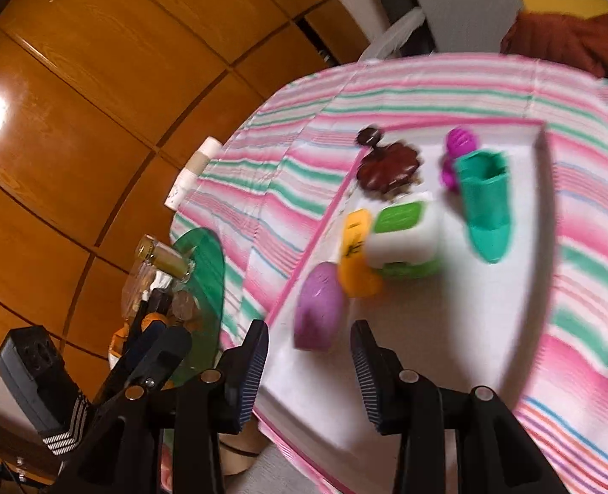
- what depth is pixel (416, 363) at
- Approx. 14.3 centimeters.
- How far does pixel (464, 210) lie from the point of view of this shot?
- Approx. 17.3 centimeters.
- What's the camera's distance to pixel (288, 136)?
- Approx. 45.4 centimeters.
- What's the camera depth reading for pixel (265, 111)?
- Approx. 65.1 centimeters.
- Less than 200 centimeters from the camera: is that where pixel (195, 103) is? Write 1 for yes and 0 for no.
- 1
- Measure pixel (464, 210) to pixel (288, 136), straight line.
- Approx. 36.5 centimeters.
